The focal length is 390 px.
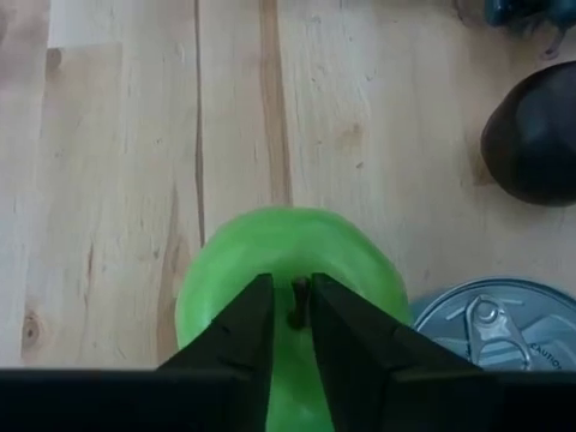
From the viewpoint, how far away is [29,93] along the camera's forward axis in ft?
0.660

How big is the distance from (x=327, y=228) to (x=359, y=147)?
0.092 m

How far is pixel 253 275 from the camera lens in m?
0.108

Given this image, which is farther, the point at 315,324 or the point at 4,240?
the point at 4,240

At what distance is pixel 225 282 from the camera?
109 mm

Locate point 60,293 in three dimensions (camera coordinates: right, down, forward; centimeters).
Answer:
(-10.8, 3.7, 17.6)

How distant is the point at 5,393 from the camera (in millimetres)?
33

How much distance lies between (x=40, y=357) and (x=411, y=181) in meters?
0.193

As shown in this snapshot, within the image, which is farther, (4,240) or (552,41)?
(552,41)

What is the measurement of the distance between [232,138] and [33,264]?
0.380ft

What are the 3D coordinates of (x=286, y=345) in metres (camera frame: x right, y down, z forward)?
(-0.001, 0.034, 0.101)

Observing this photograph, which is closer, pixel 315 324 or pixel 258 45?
pixel 315 324

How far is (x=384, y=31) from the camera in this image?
0.700 ft

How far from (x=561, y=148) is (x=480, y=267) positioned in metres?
0.060

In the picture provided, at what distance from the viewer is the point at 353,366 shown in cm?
7.4

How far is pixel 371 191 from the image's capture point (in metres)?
0.191

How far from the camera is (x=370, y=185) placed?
192 millimetres
